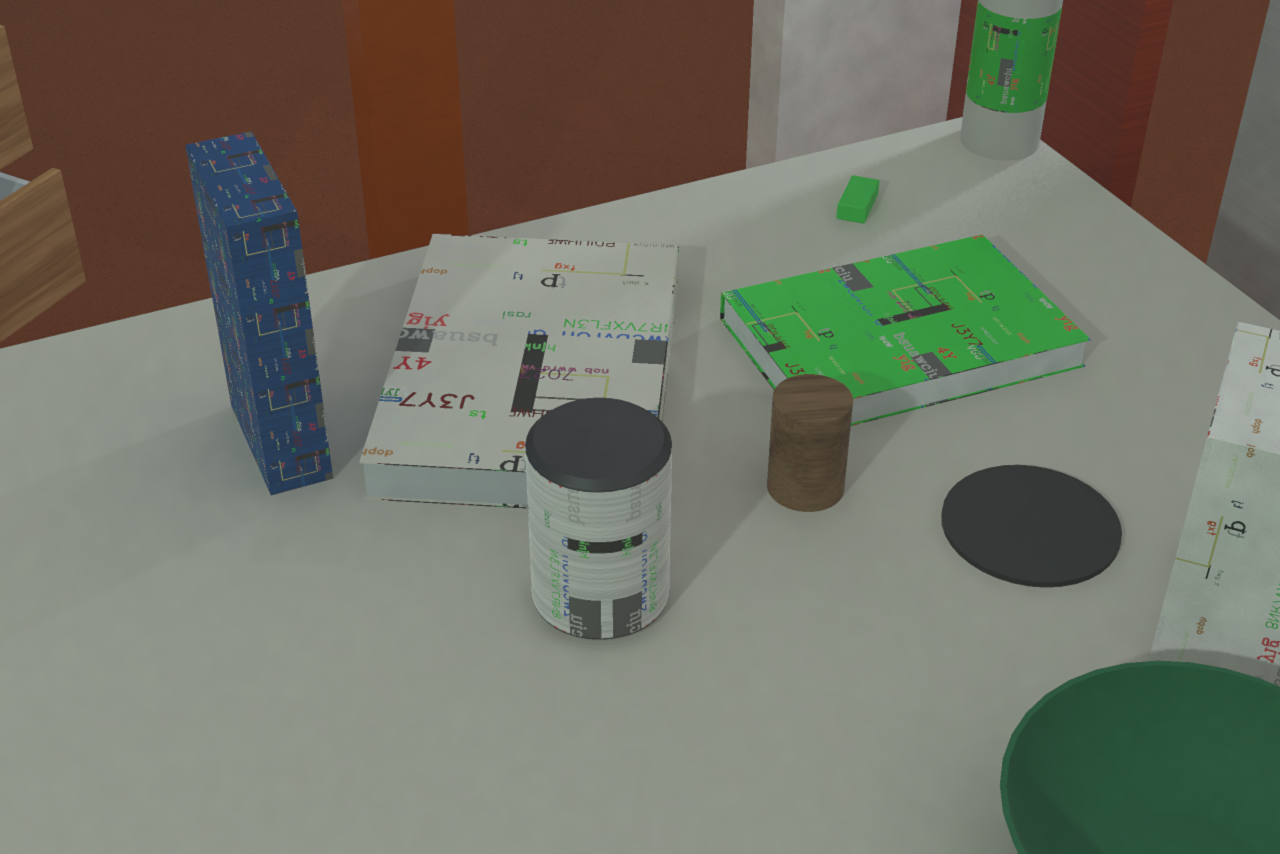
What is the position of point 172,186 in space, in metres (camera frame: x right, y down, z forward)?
(-0.765, -0.394, 2.874)

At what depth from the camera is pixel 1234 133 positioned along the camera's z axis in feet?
9.94

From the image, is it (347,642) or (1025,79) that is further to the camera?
(1025,79)

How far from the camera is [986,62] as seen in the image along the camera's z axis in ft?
4.21

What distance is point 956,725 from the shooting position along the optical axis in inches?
34.56

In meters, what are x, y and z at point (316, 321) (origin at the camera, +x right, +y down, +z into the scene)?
(-0.212, -0.069, 1.152)

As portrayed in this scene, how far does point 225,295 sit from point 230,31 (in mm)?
2507

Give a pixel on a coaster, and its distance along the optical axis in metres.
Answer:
[1031,526], 0.990 metres

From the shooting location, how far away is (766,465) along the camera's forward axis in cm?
103.7

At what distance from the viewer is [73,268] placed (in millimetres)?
2010

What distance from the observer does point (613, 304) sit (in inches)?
44.07

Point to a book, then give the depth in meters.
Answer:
(907,327), 1.112 meters

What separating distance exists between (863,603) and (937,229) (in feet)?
1.28

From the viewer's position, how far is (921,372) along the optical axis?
107.4 centimetres

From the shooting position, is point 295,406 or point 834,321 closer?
point 295,406

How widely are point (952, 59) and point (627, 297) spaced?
1.39 m

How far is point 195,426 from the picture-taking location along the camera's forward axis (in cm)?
106.4

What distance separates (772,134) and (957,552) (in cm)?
143.3

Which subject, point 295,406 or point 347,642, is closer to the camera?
point 347,642
